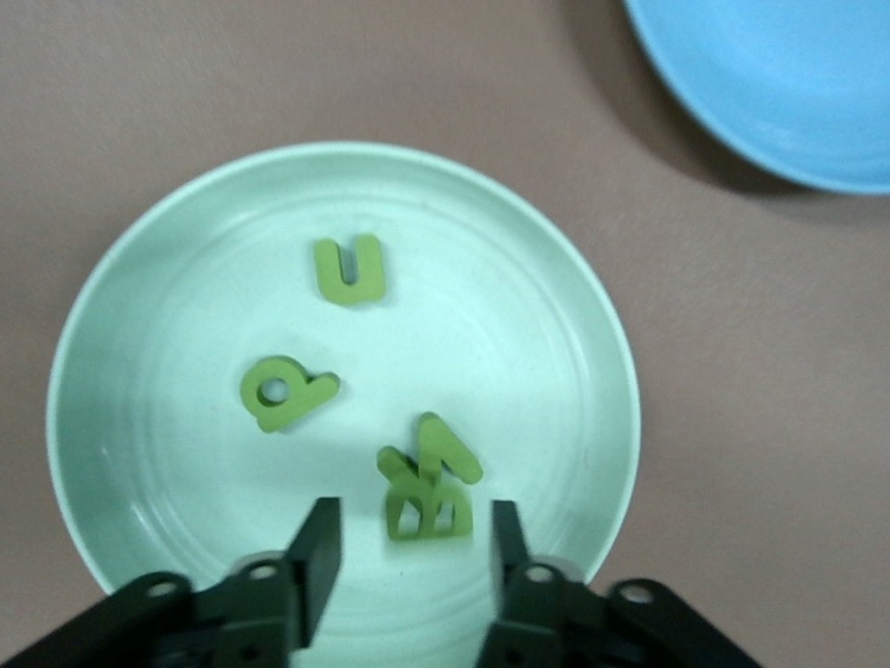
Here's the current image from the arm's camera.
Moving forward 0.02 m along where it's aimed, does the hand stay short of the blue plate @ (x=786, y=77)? Yes.
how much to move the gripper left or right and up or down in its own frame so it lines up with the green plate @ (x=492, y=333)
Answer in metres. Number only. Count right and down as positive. (0.026, -0.061)
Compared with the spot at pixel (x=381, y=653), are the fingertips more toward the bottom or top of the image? Top.
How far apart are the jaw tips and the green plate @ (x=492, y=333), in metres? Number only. 0.078
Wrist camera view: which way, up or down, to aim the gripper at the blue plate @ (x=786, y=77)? up
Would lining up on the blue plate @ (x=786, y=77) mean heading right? Yes.
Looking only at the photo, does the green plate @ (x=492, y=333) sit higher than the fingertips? Yes.
